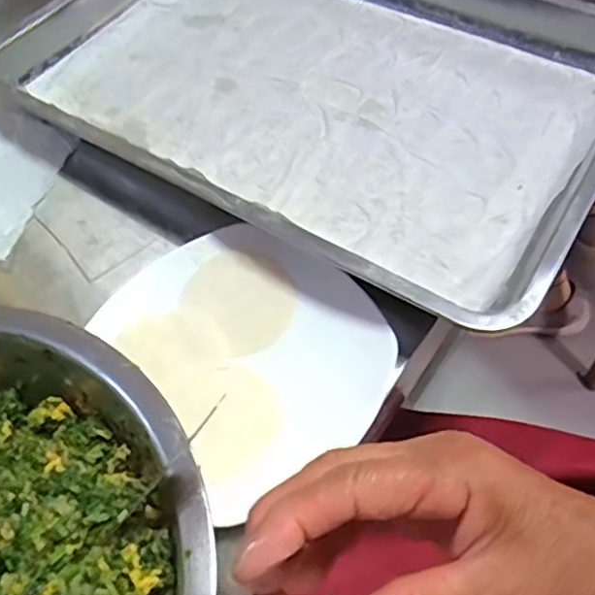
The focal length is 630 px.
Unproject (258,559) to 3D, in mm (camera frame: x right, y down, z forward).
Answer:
(-13, 86, 211)

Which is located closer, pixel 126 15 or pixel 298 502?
pixel 298 502

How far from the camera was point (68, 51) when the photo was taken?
57.5cm

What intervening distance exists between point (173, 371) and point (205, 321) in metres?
0.038

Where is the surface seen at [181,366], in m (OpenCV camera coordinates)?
(-0.072, 0.042, 0.391)

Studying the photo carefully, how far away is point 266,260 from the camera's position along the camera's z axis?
423 millimetres

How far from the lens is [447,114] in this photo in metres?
0.515

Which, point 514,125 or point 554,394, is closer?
point 514,125

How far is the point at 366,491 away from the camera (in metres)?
0.216

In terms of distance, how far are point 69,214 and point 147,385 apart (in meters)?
0.227

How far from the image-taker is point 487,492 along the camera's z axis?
211mm

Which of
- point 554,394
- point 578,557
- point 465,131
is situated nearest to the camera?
point 578,557

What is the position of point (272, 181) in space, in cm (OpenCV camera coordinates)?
(-2.0, -9.0, 48.4)

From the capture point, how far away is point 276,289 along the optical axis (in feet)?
1.346

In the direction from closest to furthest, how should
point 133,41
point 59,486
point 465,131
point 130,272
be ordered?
point 59,486 < point 130,272 < point 465,131 < point 133,41

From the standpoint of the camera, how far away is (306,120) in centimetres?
51.9

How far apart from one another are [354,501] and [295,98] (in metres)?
0.400

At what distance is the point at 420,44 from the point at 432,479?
1.531ft

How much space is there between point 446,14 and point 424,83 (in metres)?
0.087

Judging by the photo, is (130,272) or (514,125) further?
(514,125)

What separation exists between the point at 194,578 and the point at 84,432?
110 millimetres

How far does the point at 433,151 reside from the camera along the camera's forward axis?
1.615 ft

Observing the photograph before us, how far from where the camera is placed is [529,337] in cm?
105.3
